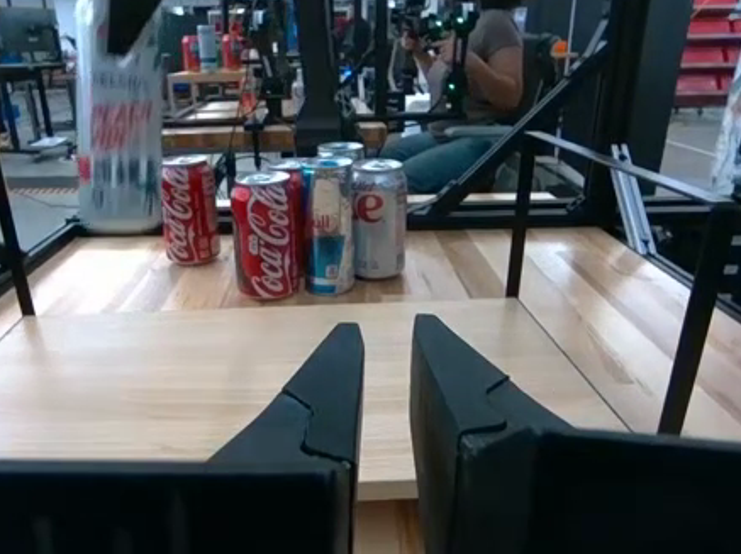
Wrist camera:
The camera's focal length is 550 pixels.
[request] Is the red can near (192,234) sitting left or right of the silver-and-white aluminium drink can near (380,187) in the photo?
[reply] Left
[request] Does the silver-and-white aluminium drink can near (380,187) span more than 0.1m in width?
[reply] No
